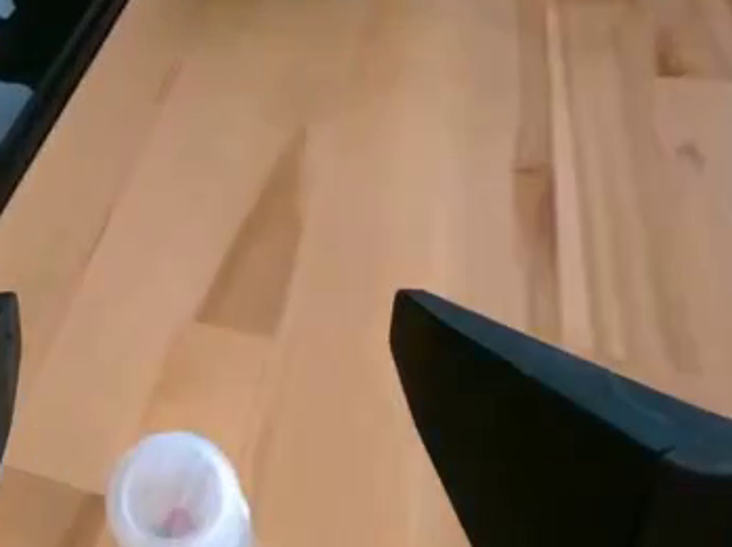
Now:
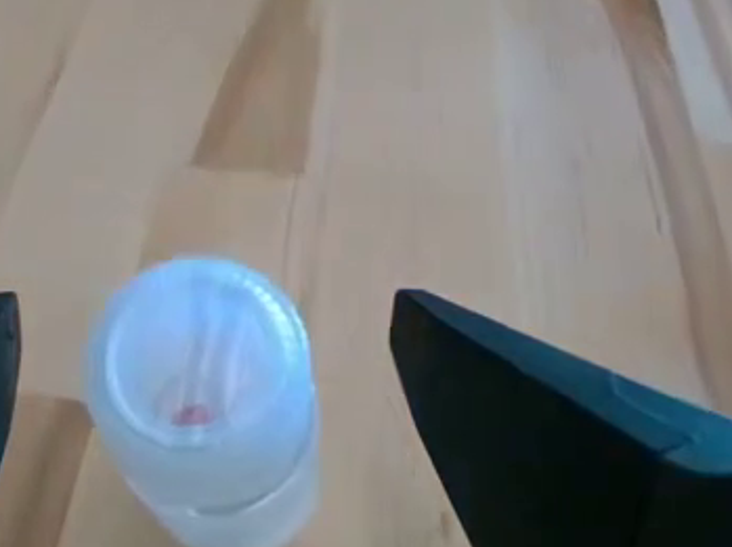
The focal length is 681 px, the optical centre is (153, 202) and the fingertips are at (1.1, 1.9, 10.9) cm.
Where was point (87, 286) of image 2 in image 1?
[112, 408]
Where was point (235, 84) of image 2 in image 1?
[235, 256]
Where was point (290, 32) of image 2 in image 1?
[281, 215]
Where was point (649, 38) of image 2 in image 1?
[545, 256]
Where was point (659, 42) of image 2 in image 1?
[551, 262]
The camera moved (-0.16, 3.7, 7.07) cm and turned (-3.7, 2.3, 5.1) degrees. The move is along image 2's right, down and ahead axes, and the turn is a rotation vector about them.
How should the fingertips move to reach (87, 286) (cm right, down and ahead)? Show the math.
In image 1: (112, 408)
Lens distortion: small
Without the rotation = (112, 408) rotated by (3.7, -2.3, -5.1) degrees = (102, 365)
Disparity in y = 365 - 286 = 79 px
Pixels from centre = 365 - 202 = 163 px
Depth = (focal length · move down - pixels from centre · move ahead) / disparity = (681 · 3.7 - 163 · 7.07) / 79 = (2519.7 - 1152.41) / 79 = 1367.29 / 79 = 17.3 cm
Right of the camera = (x - centre x) · depth / focal length = (87 - 153) · 17.3 / 681 = -1.7 cm
Down from the camera = (y - centre y) · depth / focal length = (286 - 202) · 17.3 / 681 = 2.1 cm
From the fingertips = (right, down, depth) - fingertips = (-1.7, 2.1, 17.3) - (1.1, 1.9, 10.9) = (-2.8, 0.2, 6.4) cm
If I closed now, would that point be between the fingertips? no
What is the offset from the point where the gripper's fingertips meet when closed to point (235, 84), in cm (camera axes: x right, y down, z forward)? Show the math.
In image 1: (235, 256)
Lens distortion: small
Without the rotation = (235, 256) rotated by (3.7, -2.3, -5.1) degrees = (210, 206)
Disparity in y = 206 - 84 = 122 px
Pixels from centre = 206 - 202 = 4 px
Depth = (focal length · move down - pixels from centre · move ahead) / disparity = (681 · 3.7 - 4 · 7.07) / 122 = (2519.7 - 28.28) / 122 = 2491.42 / 122 = 20.4 cm
Right of the camera = (x - centre x) · depth / focal length = (235 - 153) · 20.4 / 681 = 2.5 cm
Down from the camera = (y - centre y) · depth / focal length = (84 - 202) · 20.4 / 681 = -3.5 cm
From the fingertips = (right, down, depth) - fingertips = (2.5, -3.5, 20.4) - (1.1, 1.9, 10.9) = (1.4, -5.4, 9.5) cm
If I closed now, would that point be between the fingertips? no
